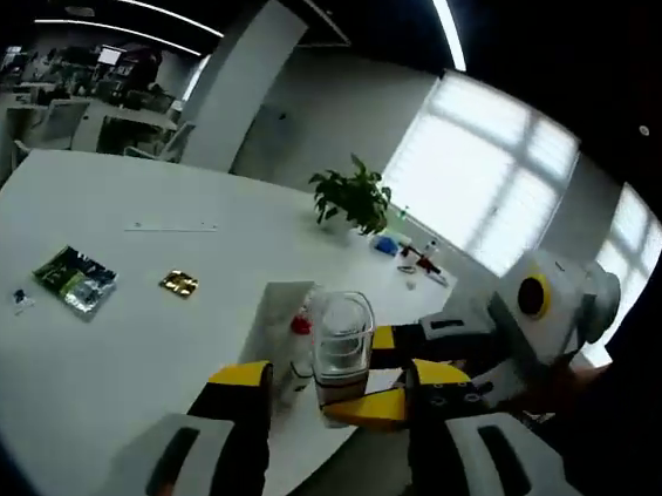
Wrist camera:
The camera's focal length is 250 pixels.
<question>how much further back is the leafy potted plant at [354, 196] compared to the small gold wrapper at [178, 283]
a. 1217 millimetres
b. 634 millimetres</question>
<answer>b. 634 millimetres</answer>
<question>As seen in the photo, which lies farther from the camera: the spot at pixel [342, 277] or the spot at pixel [193, 228]?
a. the spot at pixel [342, 277]
b. the spot at pixel [193, 228]</question>
<answer>a. the spot at pixel [342, 277]</answer>
<question>Hey, which is nearer the camera, the spot at pixel [165, 384] or the spot at pixel [154, 337]?
a. the spot at pixel [165, 384]
b. the spot at pixel [154, 337]</question>
<answer>a. the spot at pixel [165, 384]</answer>
<question>I'm checking: the spot at pixel [414, 138] further than 1000 millimetres from the camera?
a. Yes
b. No</question>
<answer>a. Yes</answer>
<question>What is the distance between the small gold wrapper at [178, 283] and the leafy potted plant at [354, 196], measured point to point?
a. 790 millimetres
b. 1139 millimetres</question>
<answer>a. 790 millimetres</answer>
<question>depth from camera for the spot at pixel [540, 324]
a. 48 millimetres
b. 101 millimetres</question>
<answer>b. 101 millimetres</answer>
<question>What's the range from the camera to the spot at pixel [183, 307]?
a. 937 millimetres
b. 357 millimetres
c. 220 millimetres
d. 578 millimetres</question>
<answer>b. 357 millimetres</answer>
